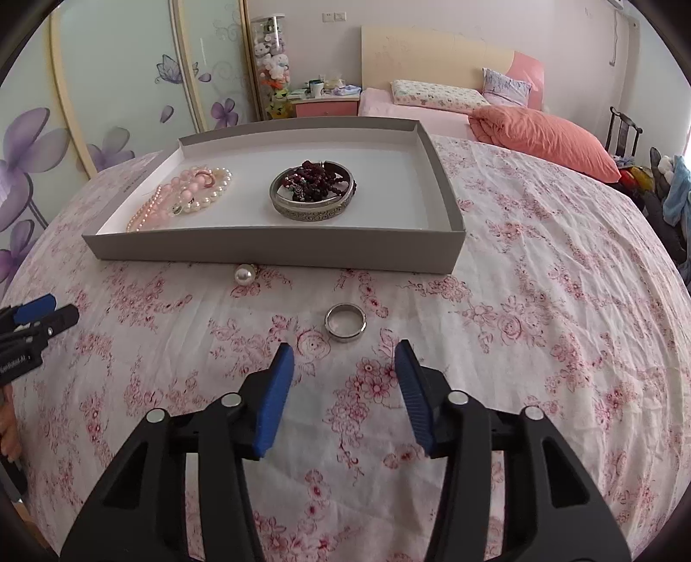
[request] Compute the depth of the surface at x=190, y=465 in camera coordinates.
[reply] 9.1 centimetres.
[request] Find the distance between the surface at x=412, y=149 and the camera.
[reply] 26.7 centimetres.
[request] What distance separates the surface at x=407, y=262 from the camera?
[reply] 15.3 centimetres.
